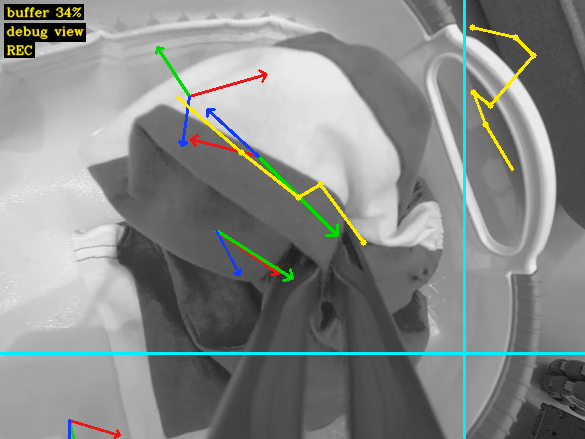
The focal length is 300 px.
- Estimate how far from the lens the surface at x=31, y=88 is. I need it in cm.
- about 12.0cm
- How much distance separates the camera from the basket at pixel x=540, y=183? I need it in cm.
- about 11.5cm
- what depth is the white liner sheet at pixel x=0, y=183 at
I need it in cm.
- about 14.0cm
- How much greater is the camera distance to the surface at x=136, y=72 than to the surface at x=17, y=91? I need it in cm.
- about 2.1cm
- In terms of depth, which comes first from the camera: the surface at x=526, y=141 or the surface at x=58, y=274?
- the surface at x=526, y=141
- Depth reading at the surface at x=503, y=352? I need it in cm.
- about 14.0cm
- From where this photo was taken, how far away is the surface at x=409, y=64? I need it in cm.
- about 13.8cm
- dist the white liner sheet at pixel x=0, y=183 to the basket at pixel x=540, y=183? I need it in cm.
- about 23.8cm
